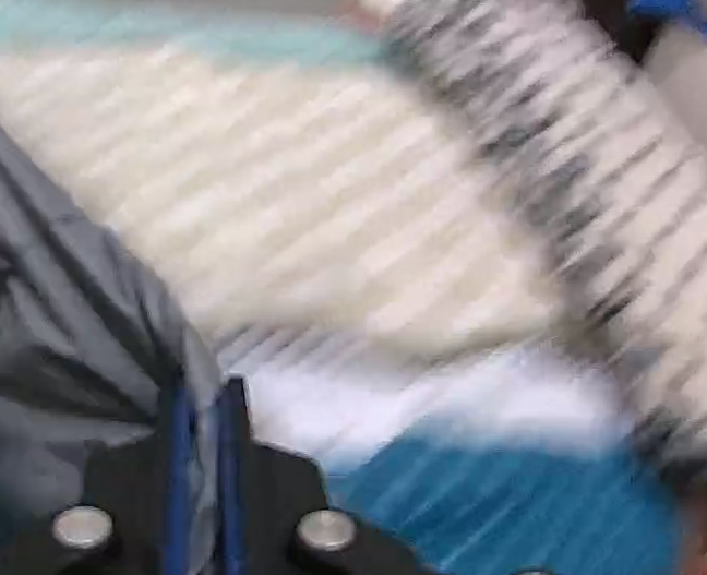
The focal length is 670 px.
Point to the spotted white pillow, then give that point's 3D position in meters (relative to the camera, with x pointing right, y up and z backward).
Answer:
(659,203), at (0.162, 0.040, -0.325)

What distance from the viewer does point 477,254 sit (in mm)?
326

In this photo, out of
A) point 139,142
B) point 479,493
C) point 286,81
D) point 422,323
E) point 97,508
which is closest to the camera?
point 97,508

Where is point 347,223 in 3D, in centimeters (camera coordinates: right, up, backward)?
(-0.3, 3.0, -32.0)

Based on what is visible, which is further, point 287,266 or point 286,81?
point 286,81

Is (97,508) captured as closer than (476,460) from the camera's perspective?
Yes

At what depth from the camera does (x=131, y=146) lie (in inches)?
12.61

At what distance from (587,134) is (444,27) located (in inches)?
6.35

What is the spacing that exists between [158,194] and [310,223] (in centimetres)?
7.1

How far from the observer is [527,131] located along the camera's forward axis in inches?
14.86

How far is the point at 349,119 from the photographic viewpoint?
0.406 m

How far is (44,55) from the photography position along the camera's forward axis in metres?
0.385

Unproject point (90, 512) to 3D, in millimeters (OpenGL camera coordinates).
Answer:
(-33, -30, -79)

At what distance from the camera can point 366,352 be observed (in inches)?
10.11

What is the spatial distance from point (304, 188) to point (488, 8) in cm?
24.7

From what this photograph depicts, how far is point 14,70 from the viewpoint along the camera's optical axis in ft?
1.183

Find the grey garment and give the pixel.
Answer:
(12, 249)

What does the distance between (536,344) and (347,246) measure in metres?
0.096

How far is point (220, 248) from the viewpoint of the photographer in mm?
279
